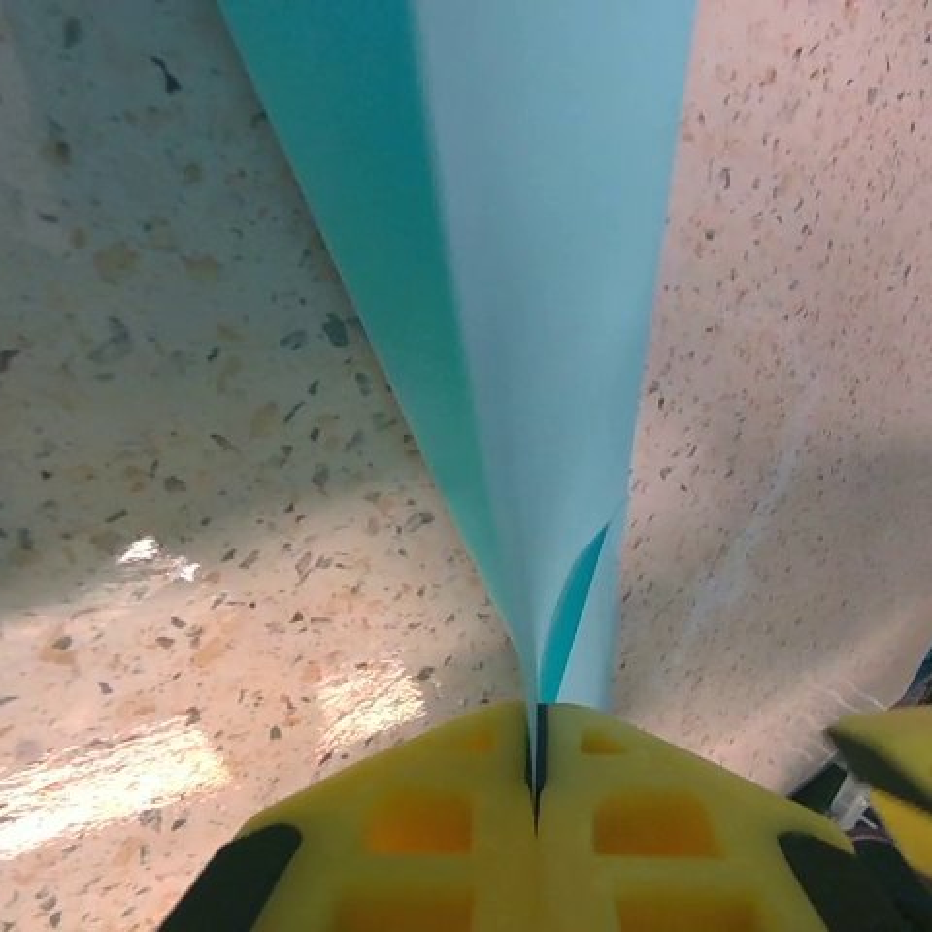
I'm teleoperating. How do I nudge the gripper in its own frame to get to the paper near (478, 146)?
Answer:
left: 9 millimetres, then up: 65 millimetres, then forward: 40 millimetres
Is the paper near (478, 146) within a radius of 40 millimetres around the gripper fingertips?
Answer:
nope
